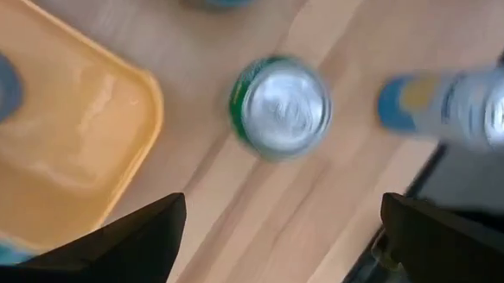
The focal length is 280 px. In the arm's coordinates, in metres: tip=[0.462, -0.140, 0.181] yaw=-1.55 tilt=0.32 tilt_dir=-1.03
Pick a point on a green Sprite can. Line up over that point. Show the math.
Green Sprite can: at (281, 103)
Going straight down, the gripper lands at: (224, 143)
Gap right in the picture ≈ 0.016 m
Gap up in the picture ≈ 0.041 m
Picture right, in the arm's axes = (cos(yaw), sin(yaw)) = (cos(-1.55), sin(-1.55)) = (0.021, -1.000)
Picture up, in the arm's axes = (-sin(yaw), cos(yaw)) = (1.000, 0.021)
Move = gap right × picture right + gap up × picture up = 0.016 × (0.021, -1.000) + 0.041 × (1.000, 0.021) = (0.041, -0.015) m
Goal = tip + move = (0.462, -0.140) + (0.041, -0.015) = (0.503, -0.155) m
Distance to move = √(0.041² + (-0.015)²) = 0.044 m
Lined up before moving (within 0.02 m)? 0.044 ≥ 0.02, so no
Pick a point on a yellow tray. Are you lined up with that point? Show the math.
Yellow tray: at (67, 147)
Going straight down, the gripper lands at: (224, 143)
Gap right in the picture ≈ -0.139 m
Gap up in the picture ≈ 0.003 m
Picture right, in the arm's axes = (cos(yaw), sin(yaw)) = (cos(-1.55), sin(-1.55)) = (0.021, -1.000)
Picture up, in the arm's axes = (-sin(yaw), cos(yaw)) = (1.000, 0.021)
Move = gap right × picture right + gap up × picture up = -0.139 × (0.021, -1.000) + 0.003 × (1.000, 0.021) = (0.000, 0.139) m
Goal = tip + move = (0.462, -0.140) + (0.000, 0.139) = (0.462, -0.001) m
Distance to move = √(0.000² + 0.139²) = 0.139 m
Lined up (within 0.02 m)? 0.139 ≥ 0.02, so no
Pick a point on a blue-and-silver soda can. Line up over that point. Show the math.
Blue-and-silver soda can: at (469, 108)
Going straight down, the gripper lands at: (224, 143)
Gap right in the picture ≈ 0.166 m
Gap up in the picture ≈ 0.036 m
Picture right, in the arm's axes = (cos(yaw), sin(yaw)) = (cos(-1.55), sin(-1.55)) = (0.021, -1.000)
Picture up, in the arm's axes = (-sin(yaw), cos(yaw)) = (1.000, 0.021)
Move = gap right × picture right + gap up × picture up = 0.166 × (0.021, -1.000) + 0.036 × (1.000, 0.021) = (0.039, -0.165) m
Goal = tip + move = (0.462, -0.140) + (0.039, -0.165) = (0.501, -0.305) m
Distance to move = √(0.039² + (-0.165)²) = 0.170 m
Lined up before moving (within 0.02 m)? 0.170 ≥ 0.02, so no
